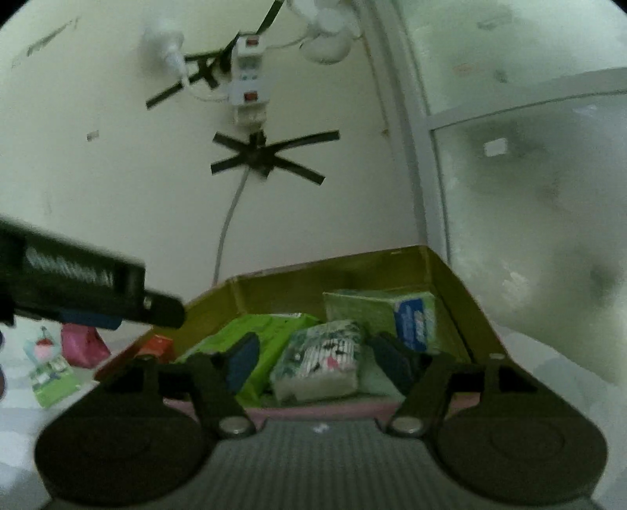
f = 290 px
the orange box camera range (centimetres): 23
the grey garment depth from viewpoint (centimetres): no grey garment in this image
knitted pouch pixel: not in the image
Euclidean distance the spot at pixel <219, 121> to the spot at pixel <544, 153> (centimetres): 47
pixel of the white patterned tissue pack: <321, 365>
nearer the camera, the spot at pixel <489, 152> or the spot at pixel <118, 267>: spot at pixel <118, 267>
